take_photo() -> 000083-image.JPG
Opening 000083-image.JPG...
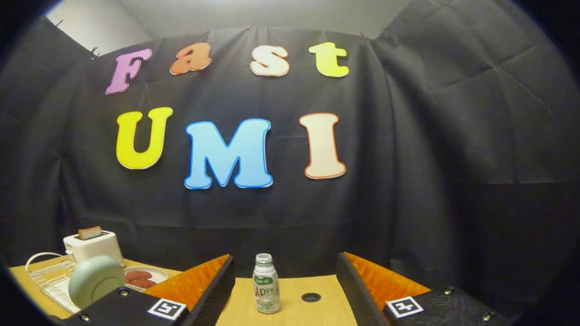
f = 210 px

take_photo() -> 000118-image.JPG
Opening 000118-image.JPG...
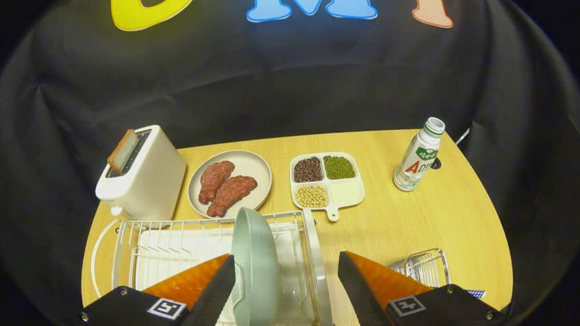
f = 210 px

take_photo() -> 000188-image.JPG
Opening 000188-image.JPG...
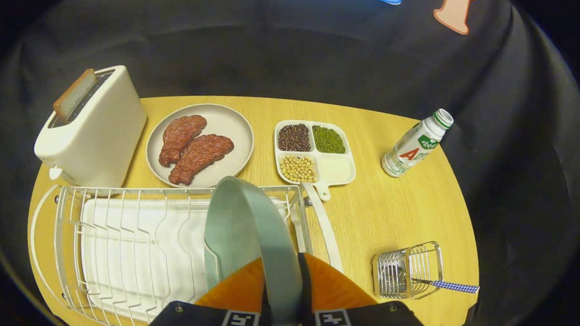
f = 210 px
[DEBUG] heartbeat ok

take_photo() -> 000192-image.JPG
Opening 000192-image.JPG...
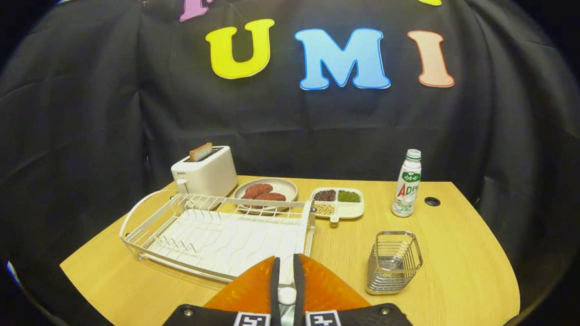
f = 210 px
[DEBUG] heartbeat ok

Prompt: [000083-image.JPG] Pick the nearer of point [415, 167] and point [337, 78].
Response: point [415, 167]

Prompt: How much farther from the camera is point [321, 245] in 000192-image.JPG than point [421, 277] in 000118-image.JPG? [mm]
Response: 149

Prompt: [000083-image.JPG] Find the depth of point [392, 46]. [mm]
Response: 788

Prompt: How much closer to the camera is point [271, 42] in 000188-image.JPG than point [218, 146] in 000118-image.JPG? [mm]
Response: 144

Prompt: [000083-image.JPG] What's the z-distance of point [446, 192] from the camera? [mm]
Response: 540

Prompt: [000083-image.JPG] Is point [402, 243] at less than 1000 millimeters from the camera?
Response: Yep.

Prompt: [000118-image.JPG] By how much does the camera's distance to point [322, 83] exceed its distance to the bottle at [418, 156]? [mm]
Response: 217

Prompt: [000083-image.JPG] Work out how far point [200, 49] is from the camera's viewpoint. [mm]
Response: 863

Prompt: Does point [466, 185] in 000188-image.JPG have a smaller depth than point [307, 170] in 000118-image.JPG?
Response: Nope.

